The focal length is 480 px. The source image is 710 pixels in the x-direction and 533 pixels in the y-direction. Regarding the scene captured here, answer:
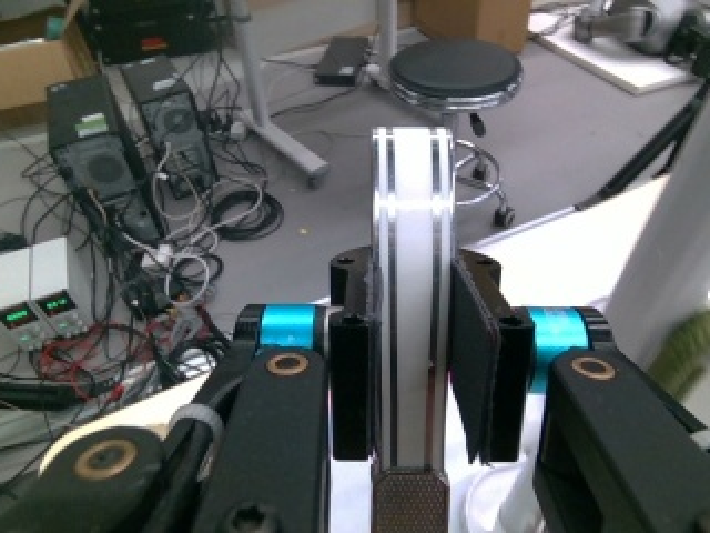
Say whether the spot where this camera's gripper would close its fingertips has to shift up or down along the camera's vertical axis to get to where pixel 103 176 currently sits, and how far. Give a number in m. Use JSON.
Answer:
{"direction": "up", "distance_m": 0.245}

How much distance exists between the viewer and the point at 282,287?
1.292 meters

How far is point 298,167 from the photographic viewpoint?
1.668 m

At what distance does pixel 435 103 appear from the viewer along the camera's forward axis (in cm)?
109.7

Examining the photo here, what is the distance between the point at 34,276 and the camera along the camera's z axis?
116.4 cm

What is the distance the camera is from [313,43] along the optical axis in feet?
8.091

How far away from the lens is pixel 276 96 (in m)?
2.075

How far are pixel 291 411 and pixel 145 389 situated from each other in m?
1.143

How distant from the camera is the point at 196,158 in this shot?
60.60 inches

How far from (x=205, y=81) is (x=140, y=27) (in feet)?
1.480

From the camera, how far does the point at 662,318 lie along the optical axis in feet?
0.391

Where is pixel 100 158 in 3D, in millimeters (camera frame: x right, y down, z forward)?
(-655, -278, 1249)

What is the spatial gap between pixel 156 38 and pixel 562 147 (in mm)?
1919

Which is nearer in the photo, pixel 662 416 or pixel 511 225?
pixel 662 416

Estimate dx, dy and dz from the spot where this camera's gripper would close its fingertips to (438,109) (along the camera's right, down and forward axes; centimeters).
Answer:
(18.1, -36.9, 99.5)

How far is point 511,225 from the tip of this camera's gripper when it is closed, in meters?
1.407

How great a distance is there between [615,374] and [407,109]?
1.980m

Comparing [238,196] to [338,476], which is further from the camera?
[238,196]

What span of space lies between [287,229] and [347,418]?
139.3 centimetres

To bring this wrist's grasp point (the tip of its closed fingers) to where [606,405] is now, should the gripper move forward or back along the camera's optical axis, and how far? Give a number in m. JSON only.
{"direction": "back", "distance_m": 0.052}

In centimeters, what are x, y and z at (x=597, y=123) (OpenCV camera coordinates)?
(92.5, -54.5, 180.7)

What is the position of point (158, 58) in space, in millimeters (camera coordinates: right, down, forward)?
(-648, -686, 1597)

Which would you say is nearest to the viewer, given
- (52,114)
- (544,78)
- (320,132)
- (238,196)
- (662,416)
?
(662,416)

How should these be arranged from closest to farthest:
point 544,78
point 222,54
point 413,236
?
point 413,236, point 544,78, point 222,54

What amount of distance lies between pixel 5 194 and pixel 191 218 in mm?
776

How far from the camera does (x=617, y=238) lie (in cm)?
44.2

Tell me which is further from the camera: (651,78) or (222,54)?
(222,54)
